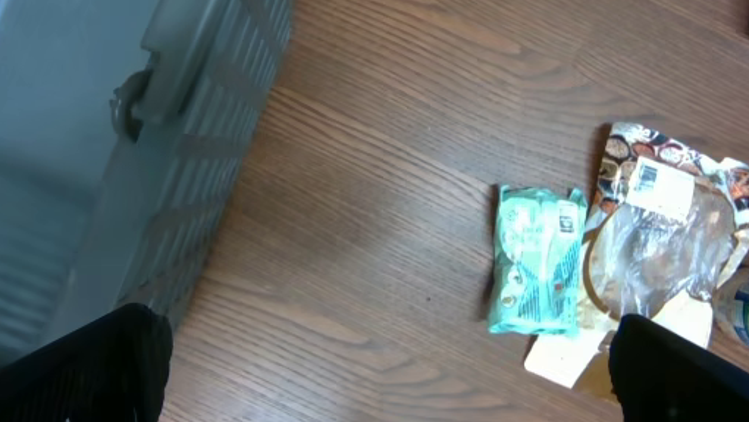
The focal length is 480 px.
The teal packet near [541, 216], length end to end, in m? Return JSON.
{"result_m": 0.117}
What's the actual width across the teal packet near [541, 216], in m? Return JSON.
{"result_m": 0.070}
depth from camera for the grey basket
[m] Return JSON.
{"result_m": 0.382}
